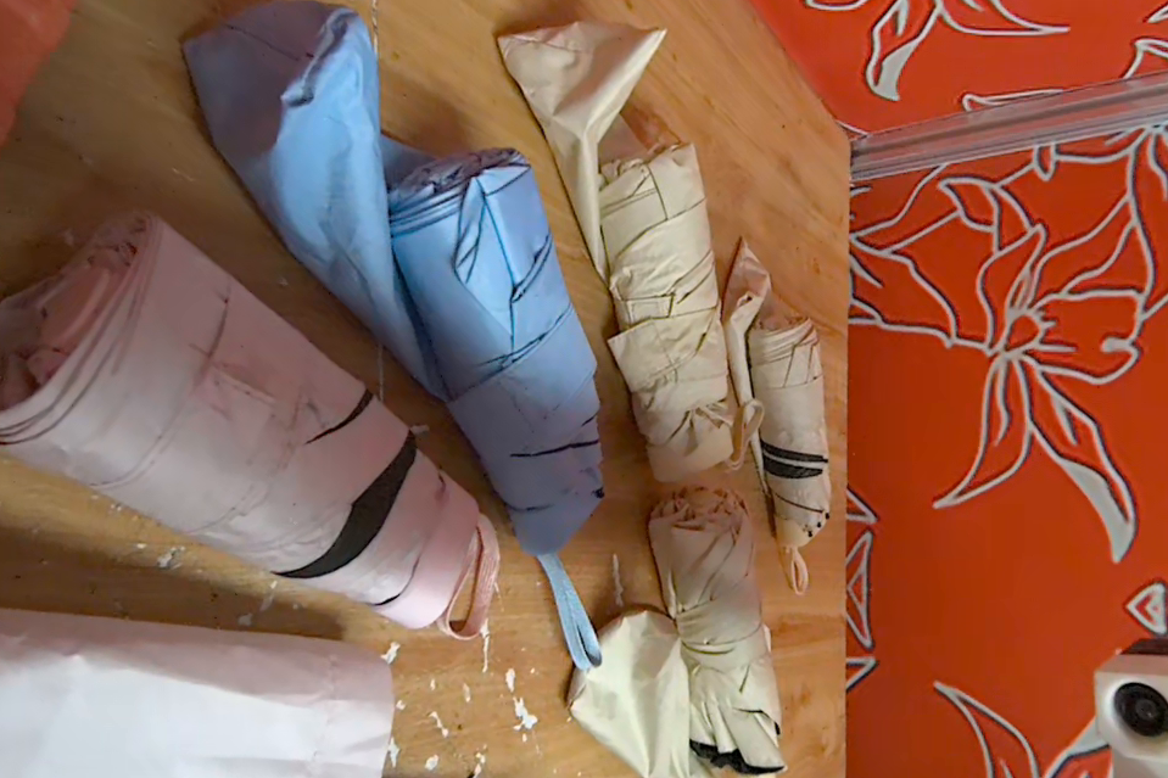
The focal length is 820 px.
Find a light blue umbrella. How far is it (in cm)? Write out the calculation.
Pixel: (425, 236)
Endpoints: (392, 353), (553, 241)
Size in the image = sqrt((553 - 392)^2 + (353 - 241)^2) = 196 px
Real size ≈ 7.7 cm
Depth = focal length * real size / size in the image = 820 * 7.7 / 196 = 32.2 cm
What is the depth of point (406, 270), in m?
0.31
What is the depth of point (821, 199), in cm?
76.1
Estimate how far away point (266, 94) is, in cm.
24.8
